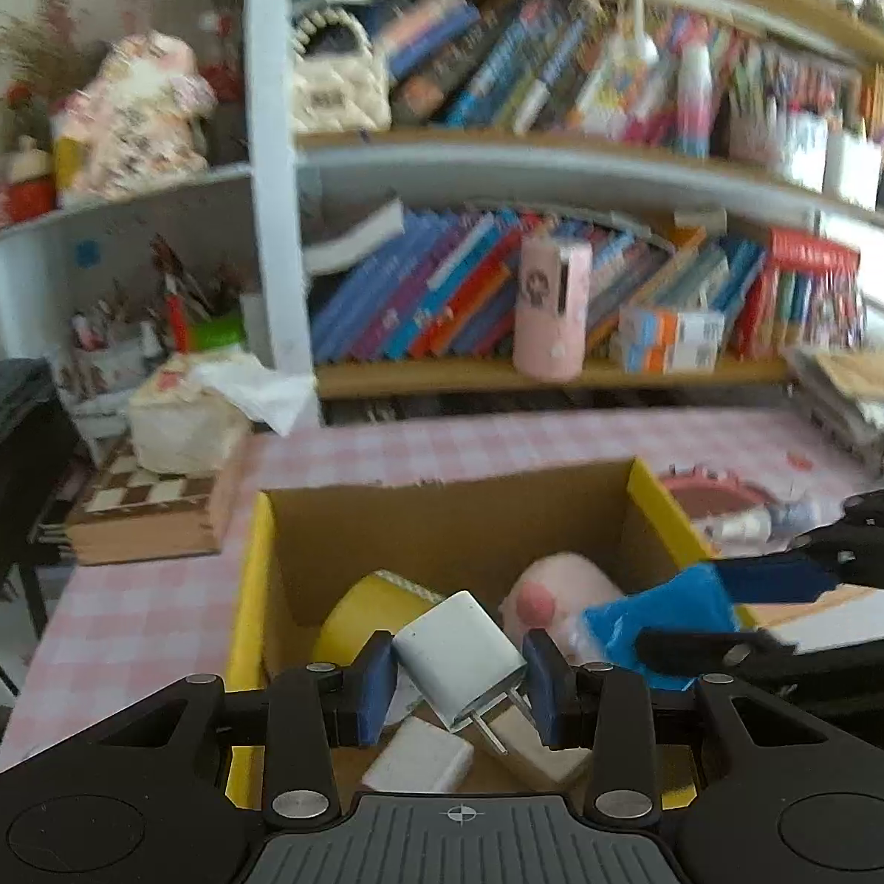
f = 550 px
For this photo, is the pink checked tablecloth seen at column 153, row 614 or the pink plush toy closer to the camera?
the pink plush toy

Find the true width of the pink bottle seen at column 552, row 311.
approx. 8.4 cm

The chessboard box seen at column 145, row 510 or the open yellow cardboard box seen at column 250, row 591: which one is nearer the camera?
the open yellow cardboard box

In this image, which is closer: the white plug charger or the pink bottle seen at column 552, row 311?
the white plug charger

